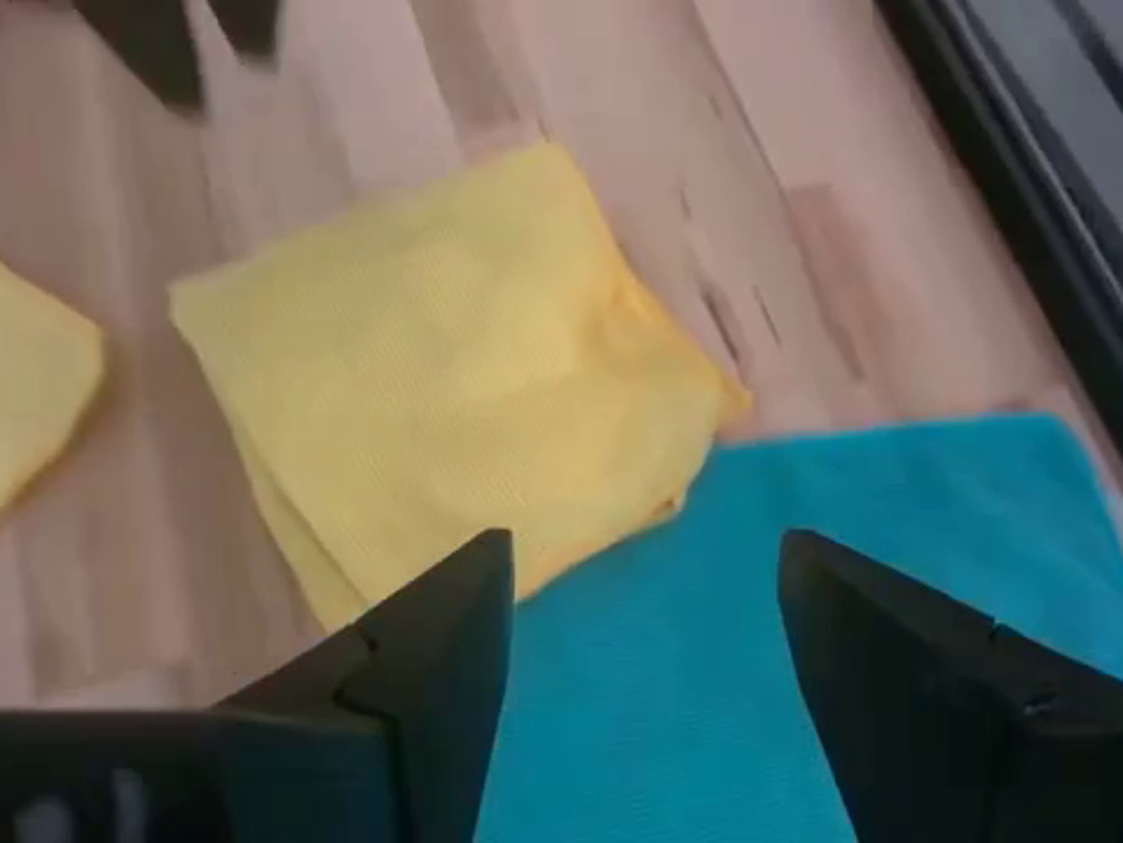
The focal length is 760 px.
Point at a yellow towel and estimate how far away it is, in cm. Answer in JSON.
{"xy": [466, 387], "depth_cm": 27.7}
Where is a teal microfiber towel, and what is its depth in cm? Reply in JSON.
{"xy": [658, 750], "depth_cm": 24.5}
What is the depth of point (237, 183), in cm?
29.1
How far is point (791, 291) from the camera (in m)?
0.314
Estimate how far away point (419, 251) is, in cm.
29.3
